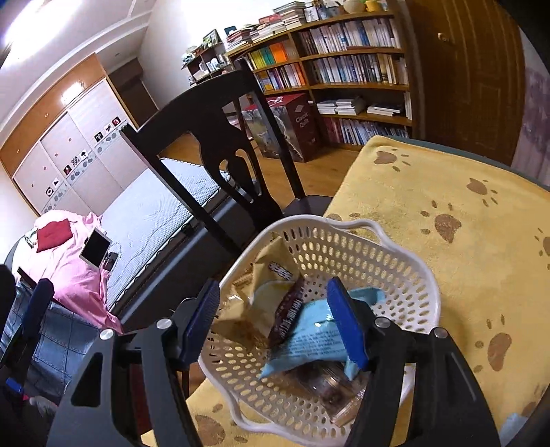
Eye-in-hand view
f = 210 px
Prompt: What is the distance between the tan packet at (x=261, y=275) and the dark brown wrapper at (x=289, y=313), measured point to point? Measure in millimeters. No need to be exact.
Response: approx. 37 millimeters

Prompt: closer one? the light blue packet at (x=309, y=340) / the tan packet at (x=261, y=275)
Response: the light blue packet

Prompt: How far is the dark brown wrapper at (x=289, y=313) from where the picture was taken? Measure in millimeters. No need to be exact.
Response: approx. 154 millimeters

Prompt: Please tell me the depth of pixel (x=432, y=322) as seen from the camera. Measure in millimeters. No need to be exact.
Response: approx. 107 millimeters

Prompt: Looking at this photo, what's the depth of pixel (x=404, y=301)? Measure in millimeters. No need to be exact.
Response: approx. 153 millimeters

